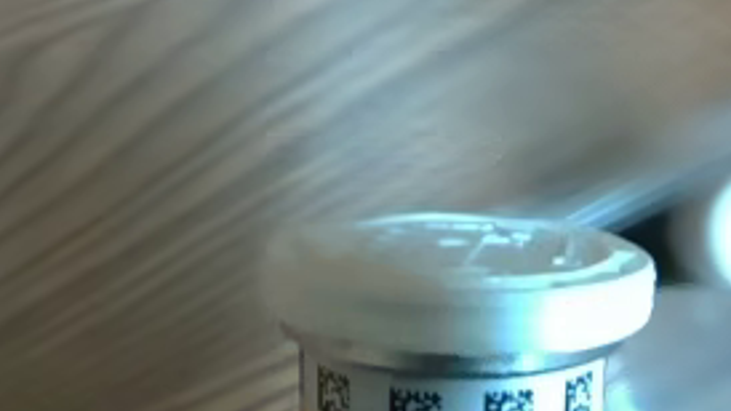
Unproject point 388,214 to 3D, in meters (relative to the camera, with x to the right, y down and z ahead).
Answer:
(0.008, 0.003, 0.295)

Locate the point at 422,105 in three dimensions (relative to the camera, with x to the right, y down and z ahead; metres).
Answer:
(0.020, -0.034, 0.294)

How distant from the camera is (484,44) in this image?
0.294m

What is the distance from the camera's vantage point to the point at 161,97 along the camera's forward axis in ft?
0.930

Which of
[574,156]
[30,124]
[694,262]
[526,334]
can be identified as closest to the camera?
[526,334]

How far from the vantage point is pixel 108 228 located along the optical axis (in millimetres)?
285

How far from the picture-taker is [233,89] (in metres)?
0.286

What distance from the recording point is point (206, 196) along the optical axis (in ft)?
0.945

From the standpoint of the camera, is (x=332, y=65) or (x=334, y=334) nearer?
(x=334, y=334)

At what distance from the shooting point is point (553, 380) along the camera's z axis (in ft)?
0.232

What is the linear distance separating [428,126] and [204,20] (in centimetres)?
8.1

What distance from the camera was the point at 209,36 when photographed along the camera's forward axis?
11.17 inches

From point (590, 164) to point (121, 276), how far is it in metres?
0.163

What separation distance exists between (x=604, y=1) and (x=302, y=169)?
0.121m

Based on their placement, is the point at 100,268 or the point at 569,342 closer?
the point at 569,342

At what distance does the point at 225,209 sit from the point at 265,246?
18 millimetres

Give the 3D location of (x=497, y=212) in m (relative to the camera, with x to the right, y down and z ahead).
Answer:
(0.046, 0.002, 0.300)

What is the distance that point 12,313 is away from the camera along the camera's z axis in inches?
11.18

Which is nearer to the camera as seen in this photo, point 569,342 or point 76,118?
point 569,342

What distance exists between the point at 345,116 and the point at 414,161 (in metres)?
0.028

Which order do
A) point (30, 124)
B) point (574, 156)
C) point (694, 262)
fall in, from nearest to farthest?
point (694, 262), point (30, 124), point (574, 156)

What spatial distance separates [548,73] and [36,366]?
0.195 meters

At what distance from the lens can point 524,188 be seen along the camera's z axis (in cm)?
30.0
